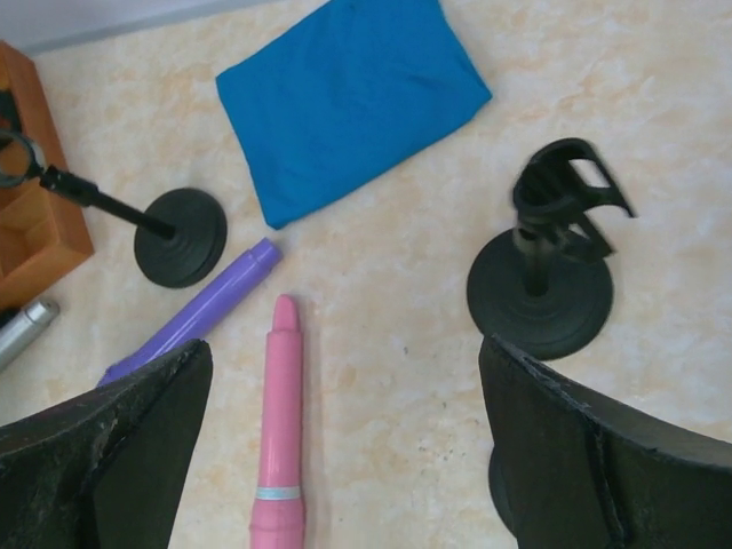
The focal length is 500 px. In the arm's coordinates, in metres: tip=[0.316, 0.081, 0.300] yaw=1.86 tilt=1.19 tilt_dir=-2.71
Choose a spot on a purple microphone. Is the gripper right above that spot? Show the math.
Purple microphone: pixel (245, 273)
Where the gripper would land: (464, 399)
Error right in the image ≈ -0.195 m
Error up in the image ≈ 0.119 m
Image right, in the arm's axes = (cos(yaw), sin(yaw)) = (cos(1.86), sin(1.86)) = (-0.285, 0.958)
Image up, in the arm's axes = (-sin(yaw), cos(yaw)) = (-0.958, -0.285)
Move = error right × image right + error up × image up = -0.195 × (-0.285, 0.958) + 0.119 × (-0.958, -0.285) = (-0.058, -0.221) m
Target = tip + move = (0.316, 0.081) + (-0.058, -0.221) = (0.258, -0.140) m
Distance to move = √((-0.058)² + (-0.221)²) = 0.228 m
Lined up (within 0.02 m)? 0.228 ≥ 0.02, so no
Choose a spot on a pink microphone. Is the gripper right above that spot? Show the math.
Pink microphone: pixel (278, 503)
Where the gripper would land: (464, 399)
Error right in the image ≈ -0.150 m
Error up in the image ≈ -0.082 m
Image right, in the arm's axes = (cos(yaw), sin(yaw)) = (cos(1.86), sin(1.86)) = (-0.285, 0.958)
Image up, in the arm's axes = (-sin(yaw), cos(yaw)) = (-0.958, -0.285)
Move = error right × image right + error up × image up = -0.150 × (-0.285, 0.958) + (-0.082) × (-0.958, -0.285) = (0.121, -0.120) m
Target = tip + move = (0.316, 0.081) + (0.121, -0.120) = (0.437, -0.039) m
Distance to move = √(0.121² + (-0.120)²) = 0.170 m
Lined up (within 0.02 m)? 0.170 ≥ 0.02, so no
